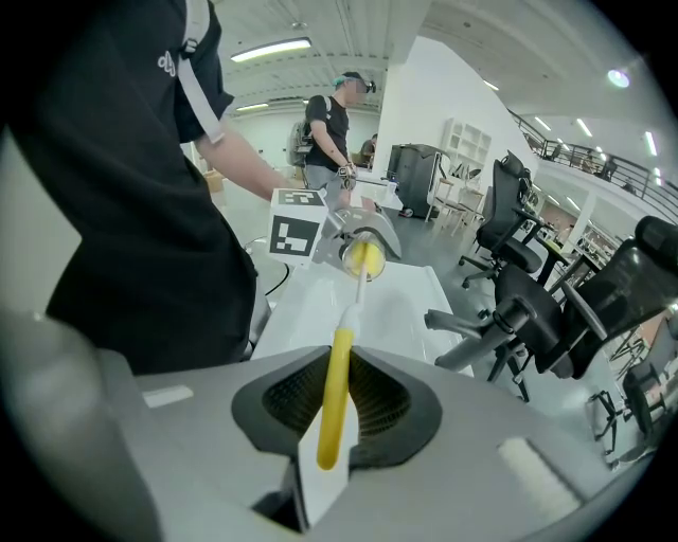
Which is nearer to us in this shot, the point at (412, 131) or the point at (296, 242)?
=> The point at (296, 242)
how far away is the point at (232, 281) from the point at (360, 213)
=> About 22.5cm
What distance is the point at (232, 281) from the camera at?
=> About 23.0cm
